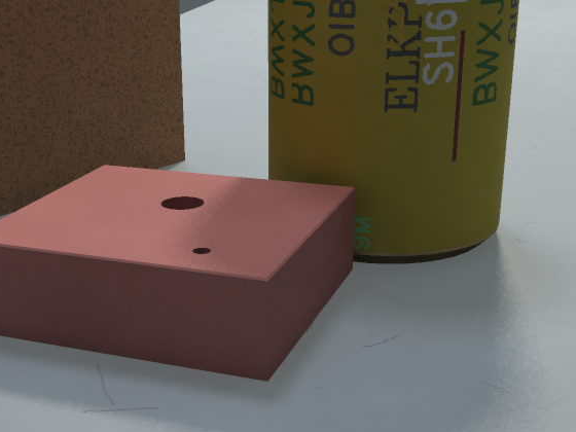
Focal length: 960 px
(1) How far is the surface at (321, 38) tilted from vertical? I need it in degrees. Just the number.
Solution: 0
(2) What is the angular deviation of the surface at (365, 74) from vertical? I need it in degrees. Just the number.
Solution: 0
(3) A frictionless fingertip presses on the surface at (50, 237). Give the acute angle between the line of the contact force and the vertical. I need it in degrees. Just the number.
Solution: 0
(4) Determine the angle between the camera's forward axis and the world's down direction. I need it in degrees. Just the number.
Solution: 72
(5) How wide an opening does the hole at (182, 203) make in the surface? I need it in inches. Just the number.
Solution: 0.5
